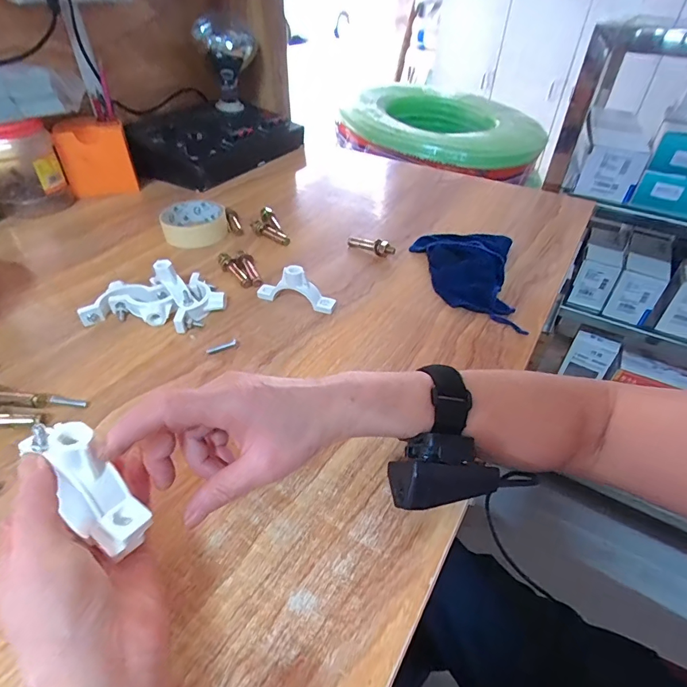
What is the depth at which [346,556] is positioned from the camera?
267 millimetres

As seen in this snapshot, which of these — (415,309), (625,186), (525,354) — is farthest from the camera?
(625,186)

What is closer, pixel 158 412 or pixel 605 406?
pixel 158 412

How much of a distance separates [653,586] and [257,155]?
4.300ft

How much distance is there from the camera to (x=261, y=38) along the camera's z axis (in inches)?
34.20

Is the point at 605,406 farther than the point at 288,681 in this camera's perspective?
Yes

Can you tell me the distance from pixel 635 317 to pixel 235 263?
75.2 centimetres

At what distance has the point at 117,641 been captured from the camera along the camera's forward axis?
0.178m

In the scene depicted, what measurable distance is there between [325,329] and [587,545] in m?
1.011

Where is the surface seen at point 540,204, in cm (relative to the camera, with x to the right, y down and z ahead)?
(34.3, -24.2, 73.0)

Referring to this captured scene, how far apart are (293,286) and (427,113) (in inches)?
43.00

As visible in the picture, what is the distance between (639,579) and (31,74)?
1.513 metres

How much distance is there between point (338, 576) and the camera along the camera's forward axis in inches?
10.14

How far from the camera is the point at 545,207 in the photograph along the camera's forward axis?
73.0 cm

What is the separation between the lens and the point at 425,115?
1292 millimetres

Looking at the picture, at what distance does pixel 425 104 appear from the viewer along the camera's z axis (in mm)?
1244

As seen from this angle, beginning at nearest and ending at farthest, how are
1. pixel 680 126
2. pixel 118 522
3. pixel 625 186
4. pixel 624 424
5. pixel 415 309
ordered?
pixel 118 522 < pixel 624 424 < pixel 415 309 < pixel 625 186 < pixel 680 126

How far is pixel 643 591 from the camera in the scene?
3.232 ft

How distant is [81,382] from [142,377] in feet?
0.172

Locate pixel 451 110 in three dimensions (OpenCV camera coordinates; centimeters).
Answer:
(31.3, -67.7, 121.9)

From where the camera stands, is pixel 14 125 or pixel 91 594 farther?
pixel 14 125

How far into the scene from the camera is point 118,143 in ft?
2.172

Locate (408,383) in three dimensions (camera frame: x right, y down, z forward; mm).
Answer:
(44, 28, 286)
